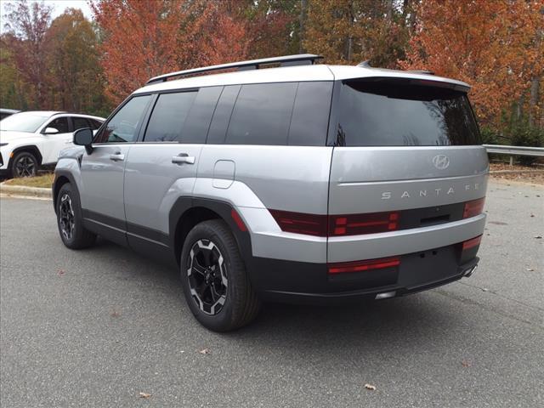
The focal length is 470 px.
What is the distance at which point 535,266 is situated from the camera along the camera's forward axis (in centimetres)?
509

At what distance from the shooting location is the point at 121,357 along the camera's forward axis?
122 inches

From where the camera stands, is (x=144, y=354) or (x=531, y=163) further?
(x=531, y=163)

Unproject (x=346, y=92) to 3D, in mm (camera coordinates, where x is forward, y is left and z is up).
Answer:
(2846, -455, 683)

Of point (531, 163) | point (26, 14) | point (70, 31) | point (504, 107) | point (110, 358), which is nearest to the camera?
point (110, 358)

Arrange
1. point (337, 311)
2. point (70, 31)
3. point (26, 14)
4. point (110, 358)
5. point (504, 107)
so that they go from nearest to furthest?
point (110, 358) < point (337, 311) < point (504, 107) < point (26, 14) < point (70, 31)

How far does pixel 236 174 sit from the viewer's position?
3141 millimetres

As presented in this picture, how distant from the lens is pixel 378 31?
23125 millimetres

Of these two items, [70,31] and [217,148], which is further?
[70,31]

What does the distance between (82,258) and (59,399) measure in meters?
2.92

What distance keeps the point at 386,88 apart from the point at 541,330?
220 centimetres

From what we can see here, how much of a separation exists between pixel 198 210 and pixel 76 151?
256cm

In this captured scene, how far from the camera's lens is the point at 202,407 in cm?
255

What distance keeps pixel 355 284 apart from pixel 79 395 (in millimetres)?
1729

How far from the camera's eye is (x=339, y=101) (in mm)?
2816

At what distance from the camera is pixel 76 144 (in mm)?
4816

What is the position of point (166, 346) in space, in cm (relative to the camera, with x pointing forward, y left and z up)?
(326, 74, -100)

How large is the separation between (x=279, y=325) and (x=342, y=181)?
57.0 inches

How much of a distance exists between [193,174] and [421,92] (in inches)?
67.9

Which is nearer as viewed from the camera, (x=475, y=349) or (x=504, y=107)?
(x=475, y=349)

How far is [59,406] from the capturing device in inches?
101

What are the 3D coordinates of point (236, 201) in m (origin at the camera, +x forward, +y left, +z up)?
(3.07, 0.23, 0.02)

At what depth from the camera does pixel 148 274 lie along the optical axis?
15.9 feet
